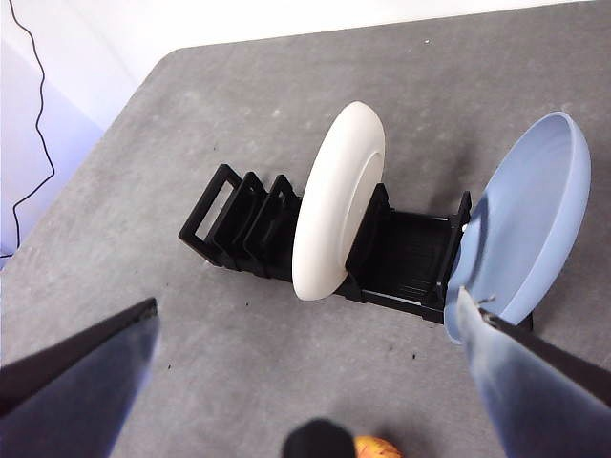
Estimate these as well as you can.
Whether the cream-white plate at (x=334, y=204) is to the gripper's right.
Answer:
yep
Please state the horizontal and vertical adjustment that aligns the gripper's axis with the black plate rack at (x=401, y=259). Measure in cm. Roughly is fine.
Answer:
10 centimetres right and 14 centimetres down
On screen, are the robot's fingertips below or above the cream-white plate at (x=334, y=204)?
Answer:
below
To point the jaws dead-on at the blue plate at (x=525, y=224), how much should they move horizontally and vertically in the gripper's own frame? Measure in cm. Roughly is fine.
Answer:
18 centimetres right and 6 centimetres down
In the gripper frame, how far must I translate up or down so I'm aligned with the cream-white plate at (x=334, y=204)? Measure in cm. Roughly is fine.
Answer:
3 centimetres down
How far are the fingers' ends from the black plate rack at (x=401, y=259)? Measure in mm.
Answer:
about 363 millimetres
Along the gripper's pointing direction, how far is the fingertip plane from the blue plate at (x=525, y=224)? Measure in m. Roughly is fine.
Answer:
about 0.22 metres
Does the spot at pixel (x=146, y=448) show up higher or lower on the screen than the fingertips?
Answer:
lower
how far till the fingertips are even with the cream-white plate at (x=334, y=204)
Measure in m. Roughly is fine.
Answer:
about 0.21 metres
